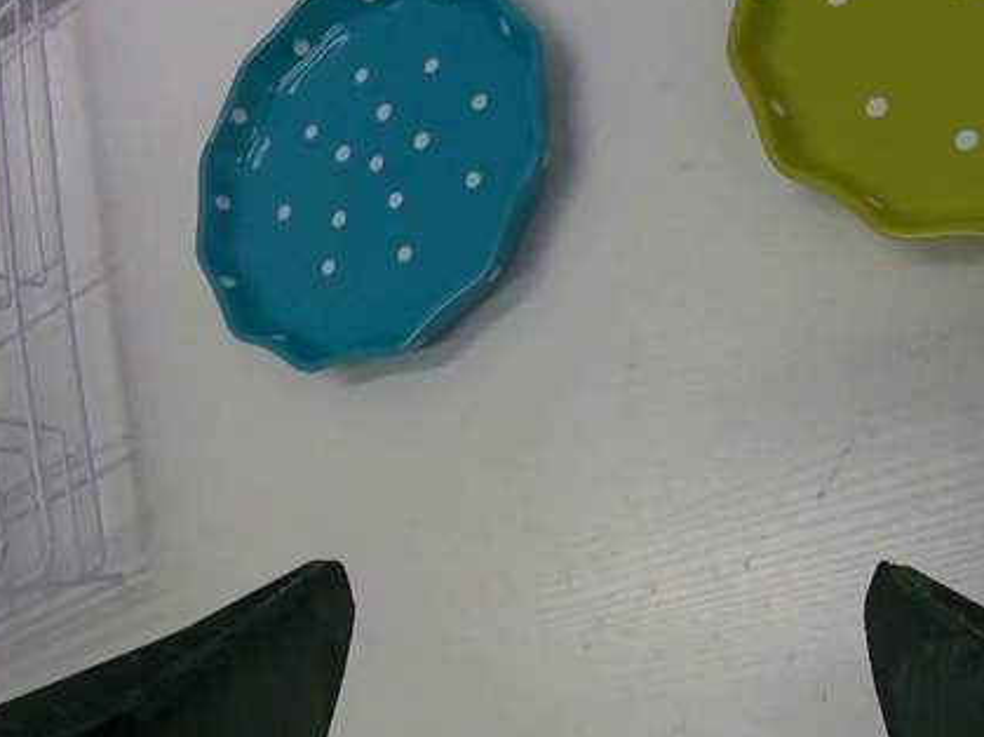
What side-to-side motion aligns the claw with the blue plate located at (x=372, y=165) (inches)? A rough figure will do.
left: 4 inches
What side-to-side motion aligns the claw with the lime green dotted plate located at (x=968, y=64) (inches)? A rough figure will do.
right: 5 inches
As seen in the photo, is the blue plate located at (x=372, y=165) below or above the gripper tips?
above
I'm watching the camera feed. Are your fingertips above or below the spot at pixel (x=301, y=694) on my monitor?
above
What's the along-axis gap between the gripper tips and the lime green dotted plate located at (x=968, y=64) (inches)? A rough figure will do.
approx. 9 inches
